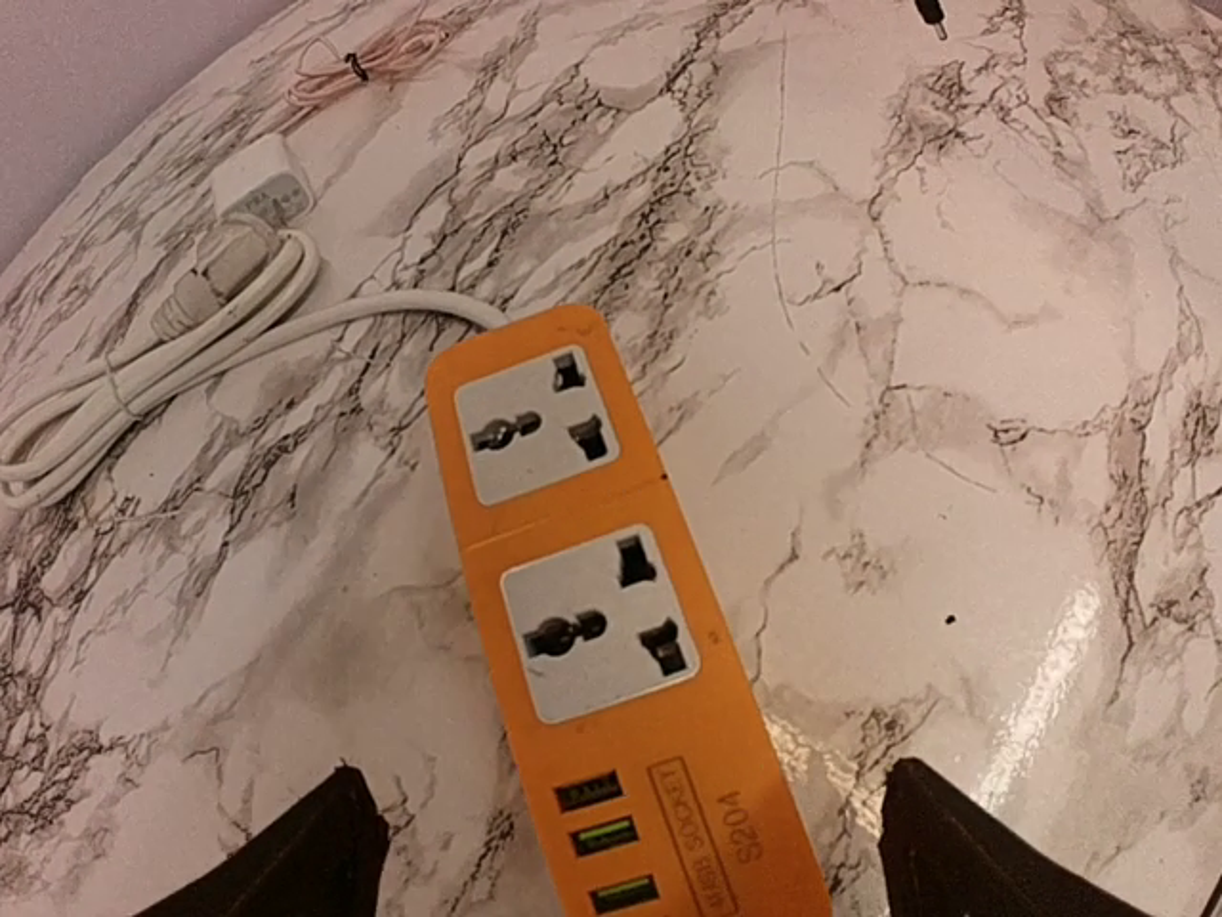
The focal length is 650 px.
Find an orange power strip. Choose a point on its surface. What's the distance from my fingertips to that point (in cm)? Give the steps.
Where the fingertips would meet: pixel (629, 807), depth ≈ 9.3 cm
Orange power strip: pixel (659, 801), depth ≈ 11.0 cm
Ahead = object depth - fingertip depth = 11.0 - 9.3 = 1.7 cm
Right of the fingertips ≈ 0.6 cm
Down from the fingertips ≈ 0.9 cm
Distance = sqrt(ahead^2 + right^2 + down^2) = sqrt(1.7^2 + 0.6^2 + 0.9^2) = 2.0 cm
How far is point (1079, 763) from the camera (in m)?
0.123
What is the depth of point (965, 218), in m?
0.194
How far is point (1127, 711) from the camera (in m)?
0.125
